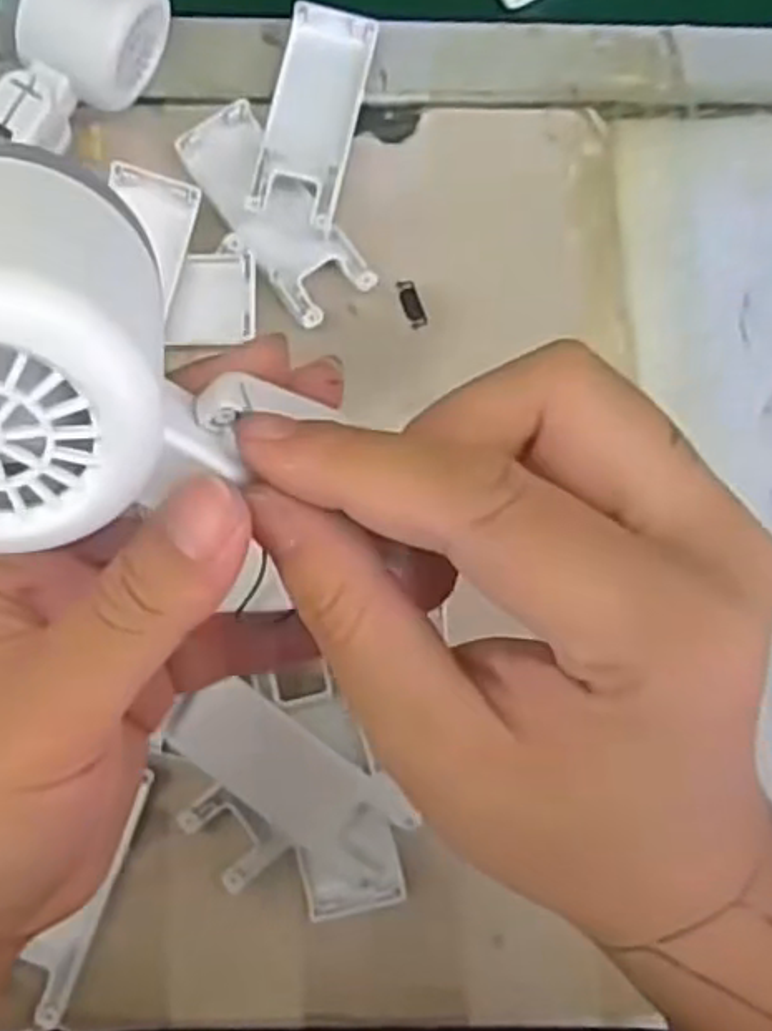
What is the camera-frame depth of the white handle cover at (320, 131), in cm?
44.0
